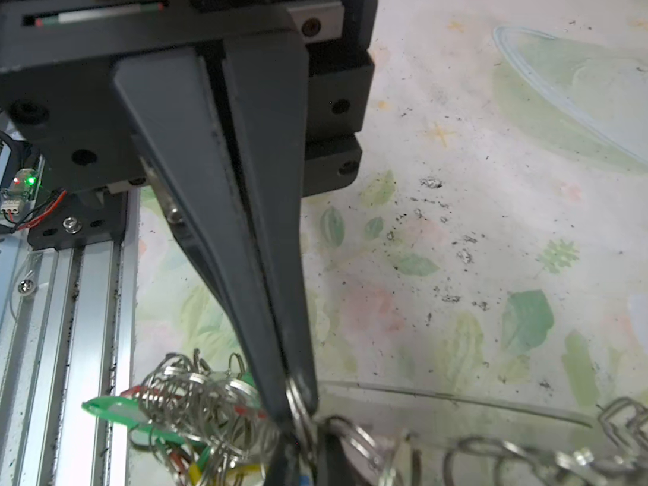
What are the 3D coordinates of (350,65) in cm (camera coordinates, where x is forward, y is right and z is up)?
(12.3, 0.8, 5.2)

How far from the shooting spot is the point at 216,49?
0.09m

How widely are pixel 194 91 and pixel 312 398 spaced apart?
0.07 metres

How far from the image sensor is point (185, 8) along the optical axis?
9.7 cm

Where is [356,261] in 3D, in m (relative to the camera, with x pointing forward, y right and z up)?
(0.301, 0.023, -0.013)

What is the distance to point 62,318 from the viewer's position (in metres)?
0.28

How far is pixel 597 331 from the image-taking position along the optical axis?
277mm

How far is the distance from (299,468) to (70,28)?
0.11 m

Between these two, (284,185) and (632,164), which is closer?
(284,185)

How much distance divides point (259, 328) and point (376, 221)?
0.810ft

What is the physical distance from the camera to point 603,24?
19.06 inches

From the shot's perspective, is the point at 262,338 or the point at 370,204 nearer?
the point at 262,338

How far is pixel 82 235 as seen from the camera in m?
0.30

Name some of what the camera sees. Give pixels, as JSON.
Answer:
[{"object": "green tag", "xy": [111, 410]}]

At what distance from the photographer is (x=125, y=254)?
303mm

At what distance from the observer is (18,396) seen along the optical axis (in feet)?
0.80

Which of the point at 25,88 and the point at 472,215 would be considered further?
the point at 472,215

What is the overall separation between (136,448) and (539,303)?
272mm
